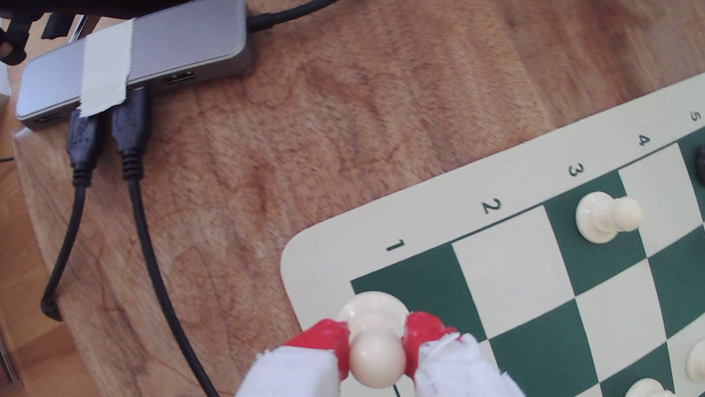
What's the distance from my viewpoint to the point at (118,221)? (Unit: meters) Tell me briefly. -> Looking through the camera, the point at (118,221) is about 0.183 m away.
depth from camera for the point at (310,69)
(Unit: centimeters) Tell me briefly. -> From the viewpoint of this photo, the point at (310,69) is 18.7 cm away.
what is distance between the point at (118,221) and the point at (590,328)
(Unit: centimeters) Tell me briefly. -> The distance from the point at (118,221) to the point at (590,328) is 18.1 cm.
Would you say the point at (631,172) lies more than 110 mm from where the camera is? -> yep
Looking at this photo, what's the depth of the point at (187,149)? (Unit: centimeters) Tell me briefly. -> The z-distance from the camera to the point at (187,149) is 18.5 cm.
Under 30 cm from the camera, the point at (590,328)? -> yep
